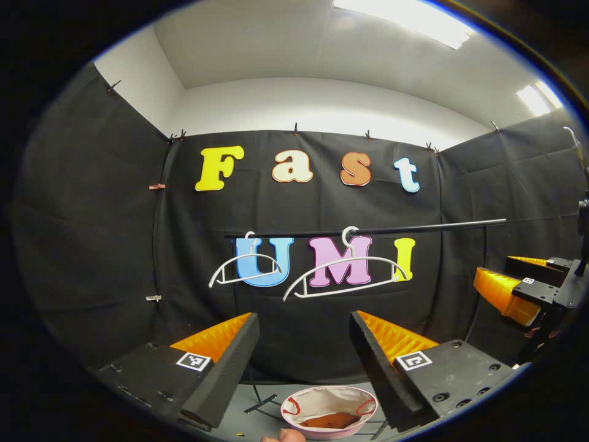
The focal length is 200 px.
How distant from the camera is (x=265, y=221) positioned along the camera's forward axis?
1.060 m

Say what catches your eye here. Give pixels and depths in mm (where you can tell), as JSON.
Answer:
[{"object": "laundry hamper", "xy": [329, 410]}, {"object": "black rail", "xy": [402, 229], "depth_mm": 435}]

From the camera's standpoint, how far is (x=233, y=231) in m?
1.038

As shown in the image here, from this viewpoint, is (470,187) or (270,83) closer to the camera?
(470,187)

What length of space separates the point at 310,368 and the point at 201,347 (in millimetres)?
1242

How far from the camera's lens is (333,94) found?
157.5 cm

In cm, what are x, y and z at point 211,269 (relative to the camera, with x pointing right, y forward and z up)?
(-46.8, 100.6, -30.4)

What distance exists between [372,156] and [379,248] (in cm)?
68.1

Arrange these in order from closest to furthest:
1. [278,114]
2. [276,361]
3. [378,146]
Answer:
[276,361], [378,146], [278,114]

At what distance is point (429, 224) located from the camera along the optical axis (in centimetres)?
107.7

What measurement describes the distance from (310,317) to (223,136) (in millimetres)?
1356

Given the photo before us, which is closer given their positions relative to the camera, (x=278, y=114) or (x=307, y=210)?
(x=307, y=210)

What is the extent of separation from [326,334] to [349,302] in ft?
0.834

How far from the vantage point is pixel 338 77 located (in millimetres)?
1606

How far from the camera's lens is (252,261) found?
1013 millimetres

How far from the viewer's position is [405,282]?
100.8 cm

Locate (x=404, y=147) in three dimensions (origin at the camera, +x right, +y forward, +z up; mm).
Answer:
(806, 1194, 625)

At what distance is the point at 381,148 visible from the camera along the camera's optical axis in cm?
118.2
